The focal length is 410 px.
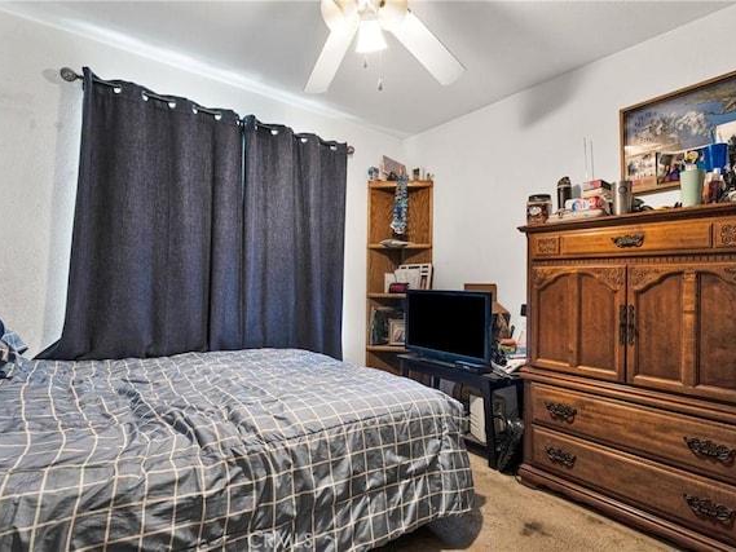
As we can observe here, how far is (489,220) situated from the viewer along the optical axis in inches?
125

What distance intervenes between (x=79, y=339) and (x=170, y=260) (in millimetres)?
634

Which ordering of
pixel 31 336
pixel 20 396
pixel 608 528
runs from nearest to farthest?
1. pixel 20 396
2. pixel 608 528
3. pixel 31 336

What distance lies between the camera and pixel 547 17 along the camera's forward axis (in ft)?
6.92

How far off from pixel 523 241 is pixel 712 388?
1468 mm

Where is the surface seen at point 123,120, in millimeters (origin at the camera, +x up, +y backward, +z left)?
(898, -2340, 1416)

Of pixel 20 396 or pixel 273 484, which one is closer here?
pixel 273 484

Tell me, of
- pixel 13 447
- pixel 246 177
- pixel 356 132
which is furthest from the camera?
pixel 356 132

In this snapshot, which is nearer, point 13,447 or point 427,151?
point 13,447

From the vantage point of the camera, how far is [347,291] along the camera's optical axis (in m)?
3.50

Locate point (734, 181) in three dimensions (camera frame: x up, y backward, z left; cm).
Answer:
(41, -176, -158)

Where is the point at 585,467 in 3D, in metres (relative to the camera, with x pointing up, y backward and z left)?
(-0.94, -2.00, -1.07)

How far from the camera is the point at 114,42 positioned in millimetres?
2391

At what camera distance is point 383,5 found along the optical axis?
1645mm

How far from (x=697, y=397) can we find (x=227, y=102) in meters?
3.13

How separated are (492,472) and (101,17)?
335cm

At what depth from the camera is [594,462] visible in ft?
6.47

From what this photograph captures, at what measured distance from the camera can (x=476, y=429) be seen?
2666mm

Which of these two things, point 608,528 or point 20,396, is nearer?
point 20,396

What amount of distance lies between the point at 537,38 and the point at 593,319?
5.23 feet

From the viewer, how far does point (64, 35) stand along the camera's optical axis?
2253 millimetres

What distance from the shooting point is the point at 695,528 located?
5.42 ft

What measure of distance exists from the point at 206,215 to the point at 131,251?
0.50m
